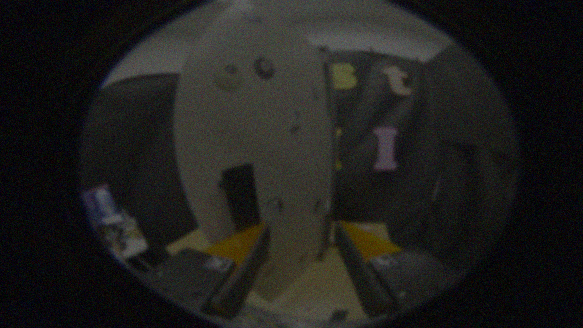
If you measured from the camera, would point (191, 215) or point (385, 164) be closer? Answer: point (385, 164)
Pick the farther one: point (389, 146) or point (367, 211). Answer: point (367, 211)
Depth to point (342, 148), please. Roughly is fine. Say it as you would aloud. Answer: ninety-one centimetres
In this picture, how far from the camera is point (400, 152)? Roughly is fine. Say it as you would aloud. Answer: seventy-nine centimetres
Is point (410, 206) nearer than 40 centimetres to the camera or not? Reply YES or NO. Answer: NO
